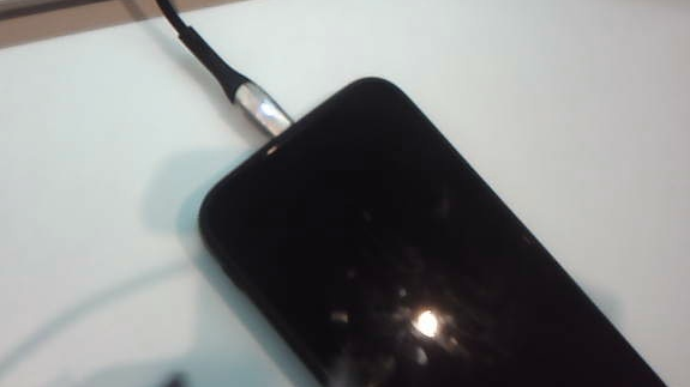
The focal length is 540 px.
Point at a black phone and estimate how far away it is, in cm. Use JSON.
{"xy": [438, 291], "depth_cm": 16.1}
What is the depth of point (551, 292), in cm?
17.1
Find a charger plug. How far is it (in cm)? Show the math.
Pixel: (261, 112)
Edges: (180, 31), (283, 130)
Apparent size = √((283 − 180)² + (130 − 31)²) = 143 px
Physical size ≈ 4.3 cm
Distance = focal length × physical size ÷ apparent size = 540 × 4.3 ÷ 143 = 16.2 cm
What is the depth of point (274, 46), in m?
0.180
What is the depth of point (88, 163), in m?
0.154
